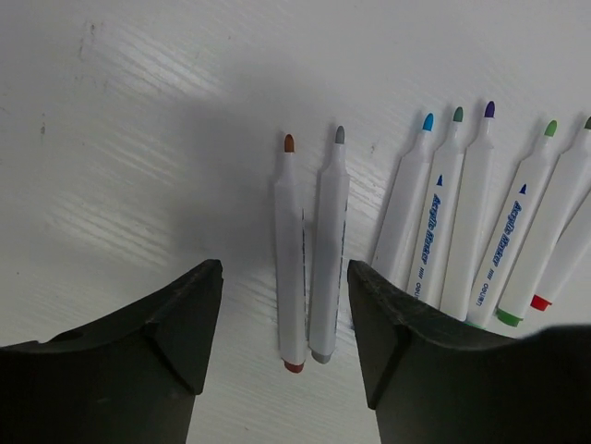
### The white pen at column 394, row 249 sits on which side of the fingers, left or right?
right

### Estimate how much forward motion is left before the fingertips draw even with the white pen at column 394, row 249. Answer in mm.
17

